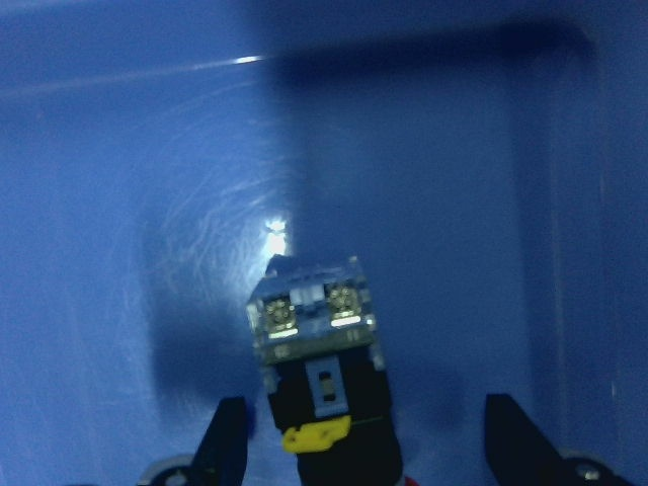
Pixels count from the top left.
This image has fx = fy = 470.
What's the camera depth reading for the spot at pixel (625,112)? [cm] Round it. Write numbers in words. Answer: fourteen centimetres
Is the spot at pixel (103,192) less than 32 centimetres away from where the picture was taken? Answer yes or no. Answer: yes
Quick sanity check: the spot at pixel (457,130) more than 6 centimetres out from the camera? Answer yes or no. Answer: yes
